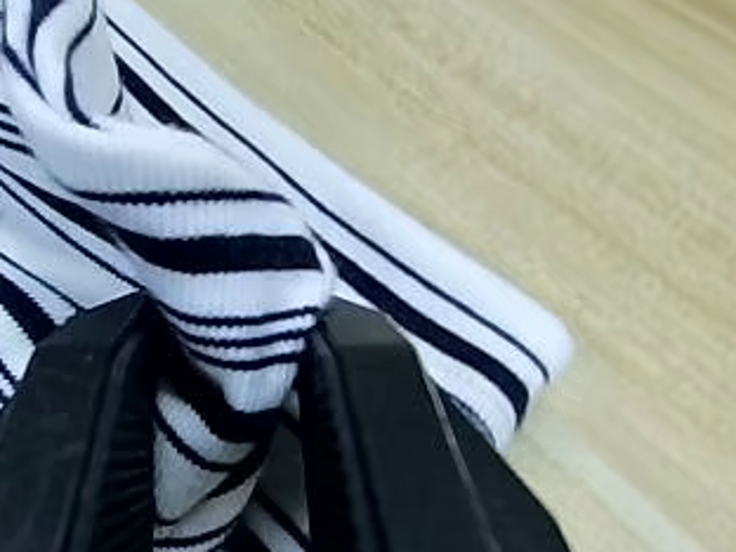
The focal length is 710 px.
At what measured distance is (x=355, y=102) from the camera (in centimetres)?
13.5

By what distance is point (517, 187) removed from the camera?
0.435ft

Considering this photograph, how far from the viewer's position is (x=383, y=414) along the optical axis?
0.069 metres

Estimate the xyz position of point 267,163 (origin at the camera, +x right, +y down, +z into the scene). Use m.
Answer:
(-0.017, -0.019, 0.120)

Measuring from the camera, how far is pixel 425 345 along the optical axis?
4.35 inches

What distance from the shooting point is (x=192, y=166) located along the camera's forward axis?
7.7cm

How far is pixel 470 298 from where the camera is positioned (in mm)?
116

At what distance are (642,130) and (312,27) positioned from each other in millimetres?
66

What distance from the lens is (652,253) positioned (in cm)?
13.1

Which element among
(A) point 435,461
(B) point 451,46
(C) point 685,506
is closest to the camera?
(A) point 435,461

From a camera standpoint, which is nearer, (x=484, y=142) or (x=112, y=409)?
(x=112, y=409)

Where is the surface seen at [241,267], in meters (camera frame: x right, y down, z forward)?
(-0.014, -0.001, 0.079)

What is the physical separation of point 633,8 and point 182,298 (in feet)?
0.434

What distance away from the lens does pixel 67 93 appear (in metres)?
0.088

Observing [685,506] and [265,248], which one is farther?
[685,506]

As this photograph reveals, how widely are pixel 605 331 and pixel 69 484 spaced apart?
0.288 feet

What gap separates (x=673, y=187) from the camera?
0.141 metres

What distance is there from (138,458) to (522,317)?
6.6 cm

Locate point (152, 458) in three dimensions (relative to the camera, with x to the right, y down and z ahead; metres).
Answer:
(-0.025, 0.021, 0.080)

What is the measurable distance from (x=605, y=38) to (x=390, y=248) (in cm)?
7.6

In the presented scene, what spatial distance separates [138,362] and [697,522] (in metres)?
0.081

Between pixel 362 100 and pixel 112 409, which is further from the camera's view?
pixel 362 100

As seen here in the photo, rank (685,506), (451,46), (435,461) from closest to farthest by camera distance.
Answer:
(435,461) < (685,506) < (451,46)
